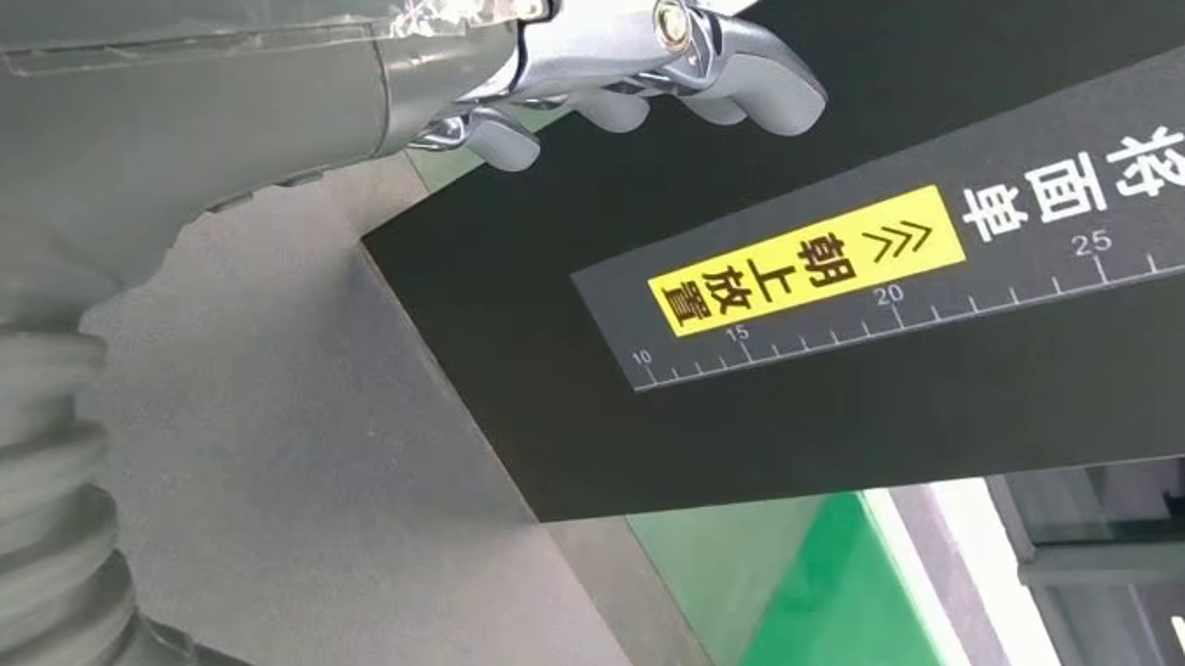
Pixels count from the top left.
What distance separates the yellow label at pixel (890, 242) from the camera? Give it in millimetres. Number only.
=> 174
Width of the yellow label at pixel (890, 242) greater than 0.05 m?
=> No.
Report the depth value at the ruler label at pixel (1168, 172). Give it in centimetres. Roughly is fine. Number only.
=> 14
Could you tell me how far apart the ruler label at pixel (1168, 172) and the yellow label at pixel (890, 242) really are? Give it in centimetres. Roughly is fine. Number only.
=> 5
